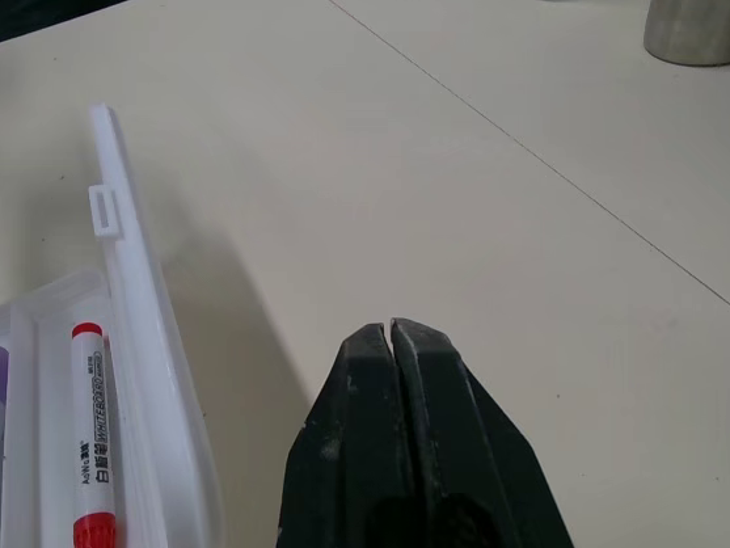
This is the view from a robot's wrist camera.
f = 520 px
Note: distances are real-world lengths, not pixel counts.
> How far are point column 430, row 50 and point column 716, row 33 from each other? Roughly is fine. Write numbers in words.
eighteen centimetres
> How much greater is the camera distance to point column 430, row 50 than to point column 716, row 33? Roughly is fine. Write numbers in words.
eight centimetres
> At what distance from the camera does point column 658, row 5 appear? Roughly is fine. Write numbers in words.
thirty-four centimetres
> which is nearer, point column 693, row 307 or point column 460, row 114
point column 693, row 307
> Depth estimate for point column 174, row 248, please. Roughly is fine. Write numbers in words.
twenty-eight centimetres
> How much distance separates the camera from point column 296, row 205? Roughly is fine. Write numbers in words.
thirty centimetres
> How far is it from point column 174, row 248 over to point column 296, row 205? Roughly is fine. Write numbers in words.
seven centimetres
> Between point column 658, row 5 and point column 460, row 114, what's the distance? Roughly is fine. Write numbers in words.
fifteen centimetres
